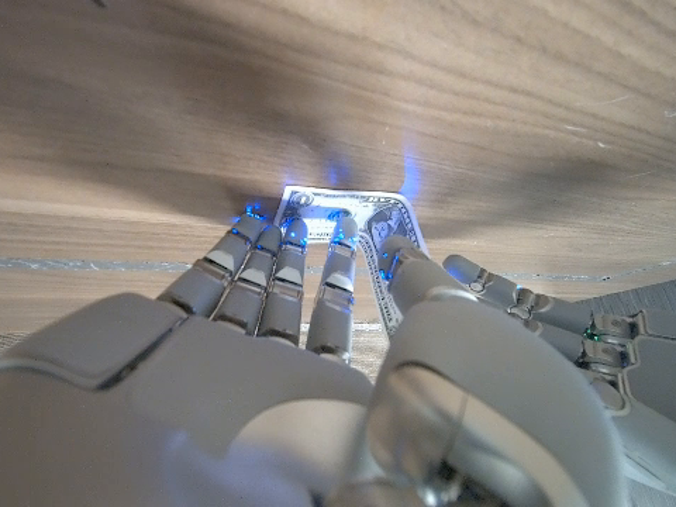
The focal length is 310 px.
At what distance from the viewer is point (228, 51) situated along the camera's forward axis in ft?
0.308

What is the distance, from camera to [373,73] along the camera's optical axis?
11.1 cm

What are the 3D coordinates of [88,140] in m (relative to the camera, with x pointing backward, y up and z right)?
(-0.113, 0.040, -0.097)

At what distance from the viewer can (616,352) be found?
0.176m

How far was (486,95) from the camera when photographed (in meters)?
0.129

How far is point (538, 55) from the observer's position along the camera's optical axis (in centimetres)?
11.7

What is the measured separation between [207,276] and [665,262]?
0.574 meters

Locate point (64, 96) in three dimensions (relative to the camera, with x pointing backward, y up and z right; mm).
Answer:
(-96, 48, -90)

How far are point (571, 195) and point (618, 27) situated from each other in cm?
12.7

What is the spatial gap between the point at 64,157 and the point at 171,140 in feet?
0.147

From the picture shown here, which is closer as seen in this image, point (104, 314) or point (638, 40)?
point (104, 314)

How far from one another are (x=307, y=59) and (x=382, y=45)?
0.024 m

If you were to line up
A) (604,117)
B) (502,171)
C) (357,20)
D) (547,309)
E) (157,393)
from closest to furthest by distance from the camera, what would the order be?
(157,393) → (357,20) → (604,117) → (502,171) → (547,309)

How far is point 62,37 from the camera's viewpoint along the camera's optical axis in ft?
0.266

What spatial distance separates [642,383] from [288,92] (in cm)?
19.3

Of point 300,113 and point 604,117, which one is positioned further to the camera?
point 604,117

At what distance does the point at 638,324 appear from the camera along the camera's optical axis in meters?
0.188

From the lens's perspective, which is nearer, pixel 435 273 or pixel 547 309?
pixel 435 273

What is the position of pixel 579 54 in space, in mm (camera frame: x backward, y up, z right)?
(-119, 63, 81)

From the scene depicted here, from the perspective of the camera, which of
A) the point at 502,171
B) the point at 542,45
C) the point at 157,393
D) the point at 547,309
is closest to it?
the point at 157,393

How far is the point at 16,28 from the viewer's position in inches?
3.03

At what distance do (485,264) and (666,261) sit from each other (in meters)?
0.279

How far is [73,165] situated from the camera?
0.403ft
